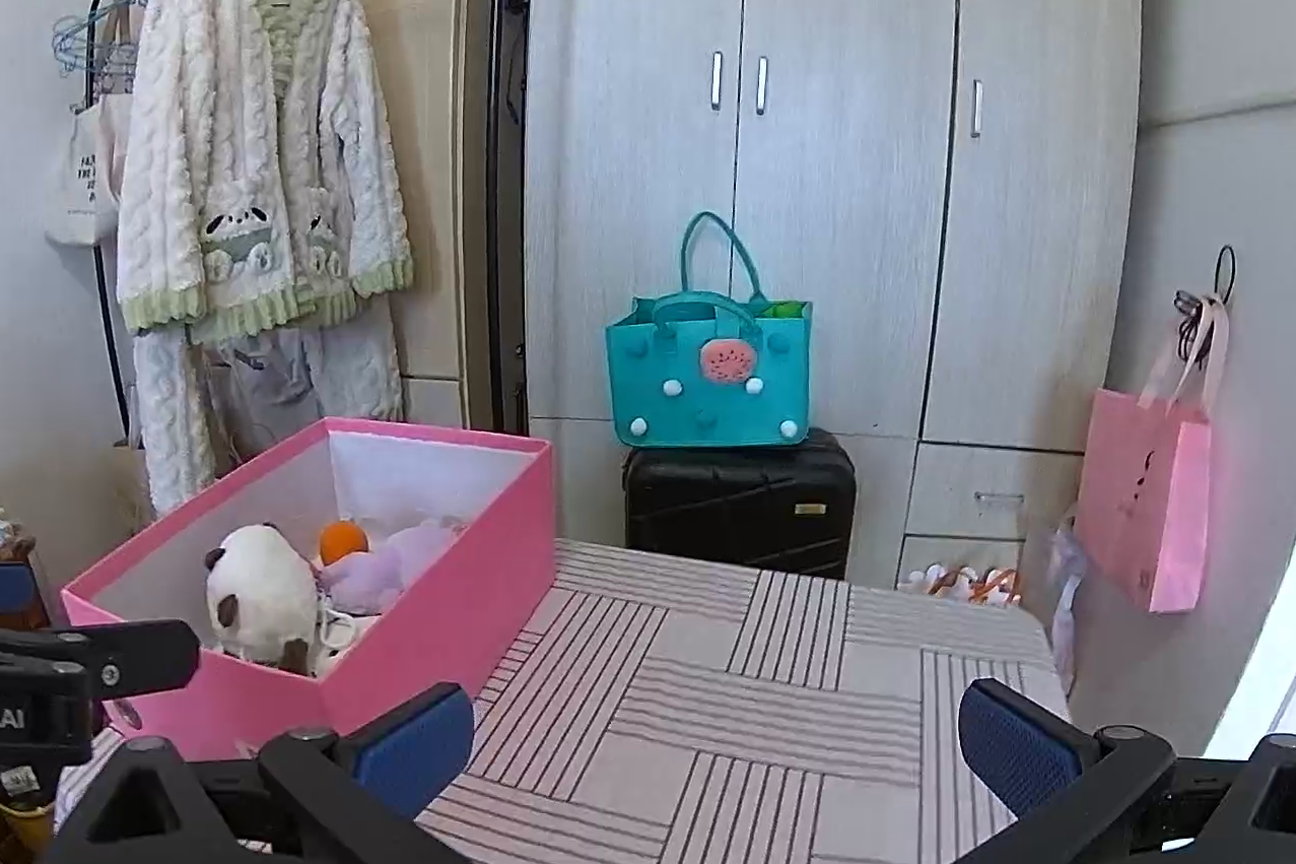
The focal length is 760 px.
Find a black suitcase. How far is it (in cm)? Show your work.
Pixel: (772, 508)
Edge pixels: (623, 474), (853, 507)
Size in the image = √((853 - 623)² + (507 - 474)²) = 232 px
Real size ≈ 35.0 cm
Distance = focal length · real size / size in the image = 760 · 35.0 / 232 = 114.7 cm
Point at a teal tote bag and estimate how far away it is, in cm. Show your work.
Pixel: (699, 366)
Edge pixels: (607, 329), (810, 329)
Size in the image = 810 - 607 = 203 px
Real size ≈ 29.2 cm
Distance = focal length · real size / size in the image = 760 · 29.2 / 203 = 109.3 cm
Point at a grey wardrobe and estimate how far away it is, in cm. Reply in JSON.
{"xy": [750, 45], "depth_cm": 103.1}
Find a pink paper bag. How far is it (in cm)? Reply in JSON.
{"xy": [1144, 480], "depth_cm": 94.6}
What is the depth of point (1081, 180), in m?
1.084
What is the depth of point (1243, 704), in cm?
74.8
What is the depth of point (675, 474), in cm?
111.8
